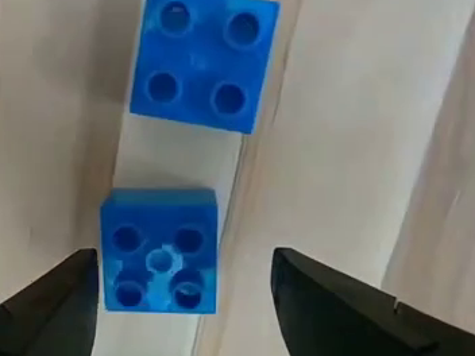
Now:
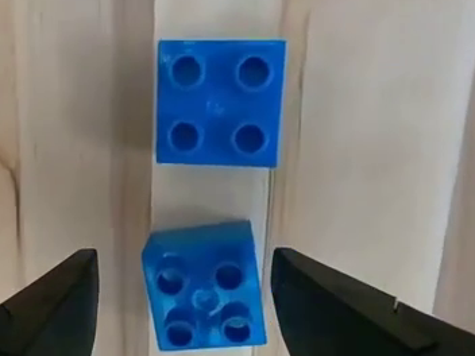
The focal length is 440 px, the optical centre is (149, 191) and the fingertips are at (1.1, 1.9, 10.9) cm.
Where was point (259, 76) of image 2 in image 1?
[249, 34]
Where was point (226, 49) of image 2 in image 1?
[219, 0]
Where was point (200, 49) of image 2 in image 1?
out of view
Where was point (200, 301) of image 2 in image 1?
[153, 263]
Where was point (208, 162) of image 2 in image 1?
[183, 119]
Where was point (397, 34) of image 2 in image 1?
[387, 20]
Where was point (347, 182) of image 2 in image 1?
[317, 160]
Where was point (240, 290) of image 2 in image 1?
[197, 256]
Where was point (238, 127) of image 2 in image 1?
[219, 85]
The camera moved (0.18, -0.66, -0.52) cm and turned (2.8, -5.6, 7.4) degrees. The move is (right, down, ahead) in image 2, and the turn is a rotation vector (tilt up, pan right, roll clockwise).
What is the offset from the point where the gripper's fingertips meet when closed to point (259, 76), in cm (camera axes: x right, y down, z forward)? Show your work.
In image 1: (249, 34)
Lens distortion: small
Corrected for the turn = (249, 34) rotated by (-2.8, 5.6, -7.4) degrees = (273, 40)
Shift in y = 40 - 76 = -36 px
Pixels from centre = 40 - 191 = -151 px
Depth = (focal length * move down - pixels from centre * move ahead) / shift = (440 * (-0.66) - (-151) * (-0.52)) / (-36) = (-290.4 - 78.52) / (-36) = -368.92 / (-36) = 10.2 cm
Right of the camera = (x - centre x) * depth / focal length = (259 - 149) * 10.2 / 440 = 2.5 cm
Down from the camera = (y - centre y) * depth / focal length = (76 - 191) * 10.2 / 440 = -2.7 cm
Offset = (right, down, depth) - fingertips = (2.5, -2.7, 10.2) - (1.1, 1.9, 10.9) = (1.4, -4.6, -0.7) cm
Is that point where the fingertips would close? no
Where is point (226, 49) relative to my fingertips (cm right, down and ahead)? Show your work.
In image 1: (219, 0)
Lens distortion: small
Corrected for the turn = (219, 0) rotated by (-2.8, 5.6, -7.4) degrees = (238, 12)
Shift in y = 12 - 49 = -37 px
Pixels from centre = 12 - 191 = -179 px
Depth = (focal length * move down - pixels from centre * move ahead) / shift = (440 * (-0.66) - (-179) * (-0.52)) / (-37) = (-290.4 - 93.08) / (-37) = -383.48 / (-37) = 10.4 cm
Right of the camera = (x - centre x) * depth / focal length = (226 - 149) * 10.4 / 440 = 1.8 cm
Down from the camera = (y - centre y) * depth / focal length = (49 - 191) * 10.4 / 440 = -3.4 cm
Offset = (right, down, depth) - fingertips = (1.8, -3.4, 10.4) - (1.1, 1.9, 10.9) = (0.7, -5.3, -0.5) cm
Is that point where the fingertips would close? no
